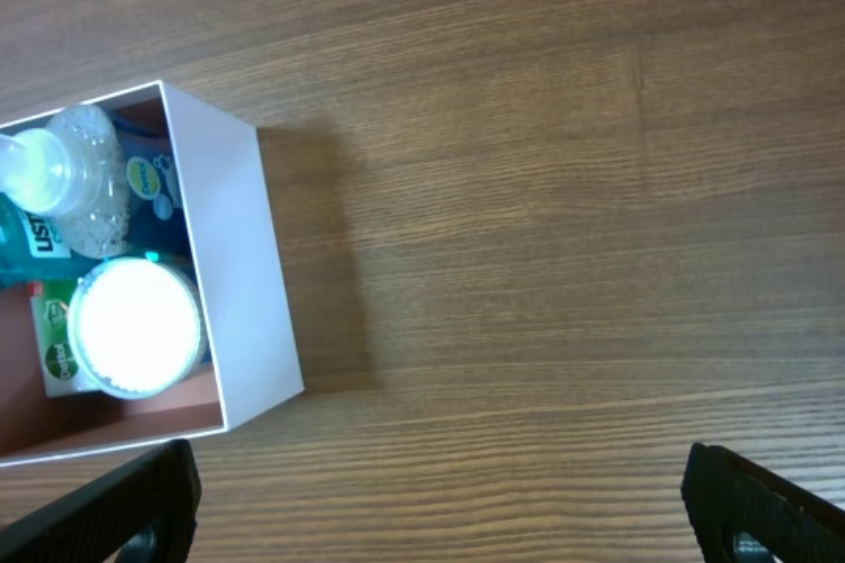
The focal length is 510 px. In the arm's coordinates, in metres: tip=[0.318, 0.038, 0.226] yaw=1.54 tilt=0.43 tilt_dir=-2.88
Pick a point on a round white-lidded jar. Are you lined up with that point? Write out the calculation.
Round white-lidded jar: pixel (136, 318)
Spot straight below the gripper: (503, 327)
Gap right in the image ≈ -0.203 m
Gap up in the image ≈ 0.009 m
Image right, in the arm's axes = (cos(yaw), sin(yaw)) = (cos(1.54), sin(1.54)) = (0.031, 1.000)
Image up, in the arm's axes = (-sin(yaw), cos(yaw)) = (-1.000, 0.031)
Move = gap right × image right + gap up × image up = -0.203 × (0.031, 1.000) + 0.009 × (-1.000, 0.031) = (-0.015, -0.203) m
New position = tip + move = (0.318, 0.038) + (-0.015, -0.203) = (0.303, -0.165) m
Length of the move = √((-0.015)² + (-0.203)²) = 0.204 m
Lined up (within 0.02 m)? 0.204 ≥ 0.02, so no
